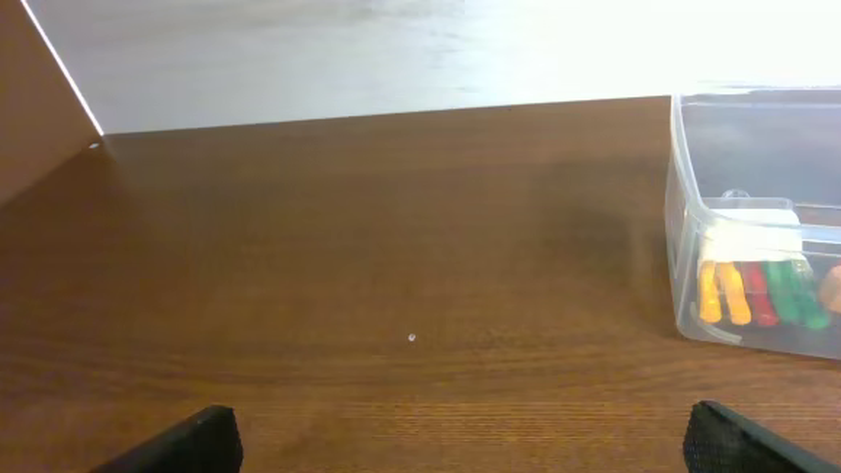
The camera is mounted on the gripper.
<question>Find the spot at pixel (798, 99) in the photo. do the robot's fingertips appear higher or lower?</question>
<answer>The robot's fingertips are lower in the photo.</answer>
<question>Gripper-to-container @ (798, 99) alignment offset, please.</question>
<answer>The offset is 237 mm right and 30 mm up.</answer>
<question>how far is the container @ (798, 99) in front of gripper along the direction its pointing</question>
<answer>281 mm in the pointing direction.</answer>
